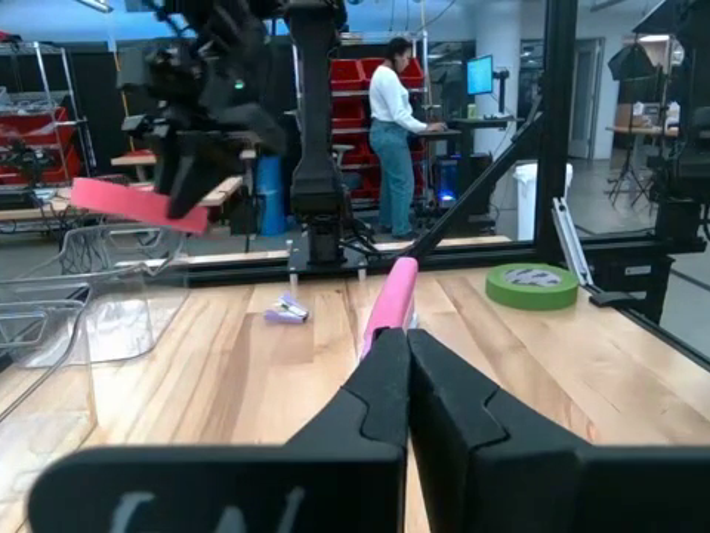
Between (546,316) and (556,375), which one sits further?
(546,316)

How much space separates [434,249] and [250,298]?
0.317m

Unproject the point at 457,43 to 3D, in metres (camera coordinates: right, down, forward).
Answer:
(0.986, -2.132, 4.569)

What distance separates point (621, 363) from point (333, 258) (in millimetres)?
435

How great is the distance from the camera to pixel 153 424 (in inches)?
16.55

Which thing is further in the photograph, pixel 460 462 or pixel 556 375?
pixel 556 375

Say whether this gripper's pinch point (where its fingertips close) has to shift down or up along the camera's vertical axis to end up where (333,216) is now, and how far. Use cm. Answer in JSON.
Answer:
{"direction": "up", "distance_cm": 9.7}

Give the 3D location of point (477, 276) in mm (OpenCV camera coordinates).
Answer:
(191, 15, 745)

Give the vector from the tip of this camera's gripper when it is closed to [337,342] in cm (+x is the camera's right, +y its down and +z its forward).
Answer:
(-3.2, 6.8, 44.4)

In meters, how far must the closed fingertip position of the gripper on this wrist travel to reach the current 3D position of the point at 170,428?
0.370

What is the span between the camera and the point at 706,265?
3.239 metres

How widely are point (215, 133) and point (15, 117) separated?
5.186m

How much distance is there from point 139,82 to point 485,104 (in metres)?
4.236

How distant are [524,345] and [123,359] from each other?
44.7 cm

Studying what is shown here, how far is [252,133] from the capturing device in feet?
1.302

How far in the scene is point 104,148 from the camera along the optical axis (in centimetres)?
478.5

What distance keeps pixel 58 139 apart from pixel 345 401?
5.322 meters

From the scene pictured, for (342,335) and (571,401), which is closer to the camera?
(571,401)

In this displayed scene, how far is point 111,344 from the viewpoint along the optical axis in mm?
577

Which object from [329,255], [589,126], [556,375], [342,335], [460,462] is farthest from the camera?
[589,126]

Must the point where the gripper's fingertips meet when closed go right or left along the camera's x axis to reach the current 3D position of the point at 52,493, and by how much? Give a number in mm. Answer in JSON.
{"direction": "left", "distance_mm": 34}

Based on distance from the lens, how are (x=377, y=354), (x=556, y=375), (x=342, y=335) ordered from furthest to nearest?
(x=342, y=335), (x=556, y=375), (x=377, y=354)

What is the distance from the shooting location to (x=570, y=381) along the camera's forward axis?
0.448 metres

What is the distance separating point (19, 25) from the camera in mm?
4528

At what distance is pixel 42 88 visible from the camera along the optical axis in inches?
179.71

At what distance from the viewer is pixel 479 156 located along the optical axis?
4089 millimetres

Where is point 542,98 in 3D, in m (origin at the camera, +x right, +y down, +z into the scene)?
(0.282, -0.253, 0.715)
